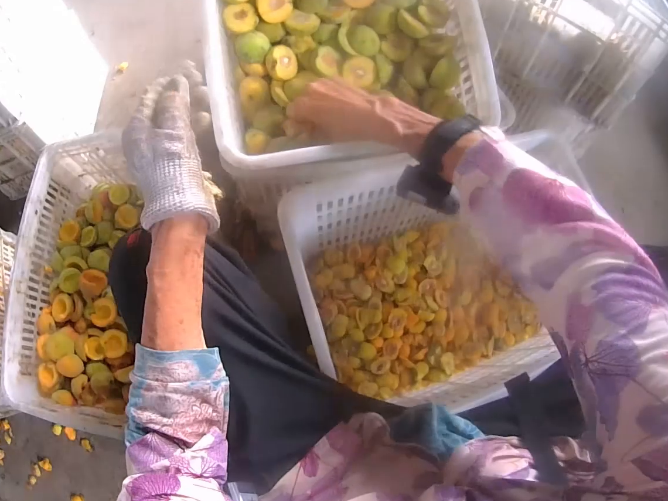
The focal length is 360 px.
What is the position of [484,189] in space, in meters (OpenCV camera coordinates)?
(0.132, -0.050, 0.292)

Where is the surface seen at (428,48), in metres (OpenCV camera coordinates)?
(0.143, -0.278, 0.438)

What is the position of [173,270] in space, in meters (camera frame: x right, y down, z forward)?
(-0.114, 0.016, 0.240)

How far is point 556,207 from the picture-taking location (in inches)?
9.27

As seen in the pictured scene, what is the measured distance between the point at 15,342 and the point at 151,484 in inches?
18.26

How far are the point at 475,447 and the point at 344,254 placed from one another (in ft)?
1.512

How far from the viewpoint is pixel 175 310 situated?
9.62 inches

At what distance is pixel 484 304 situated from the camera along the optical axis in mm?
687

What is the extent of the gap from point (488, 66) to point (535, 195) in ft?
0.773

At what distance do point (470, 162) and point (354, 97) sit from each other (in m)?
0.157

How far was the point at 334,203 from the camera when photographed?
1.742ft

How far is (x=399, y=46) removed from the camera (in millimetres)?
450

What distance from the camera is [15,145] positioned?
58.8 centimetres

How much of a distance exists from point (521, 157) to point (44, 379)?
2.450 feet

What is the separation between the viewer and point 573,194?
22.9 cm

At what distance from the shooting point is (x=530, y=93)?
565mm

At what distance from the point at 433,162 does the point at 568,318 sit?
19.0 cm

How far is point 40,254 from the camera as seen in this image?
0.504m
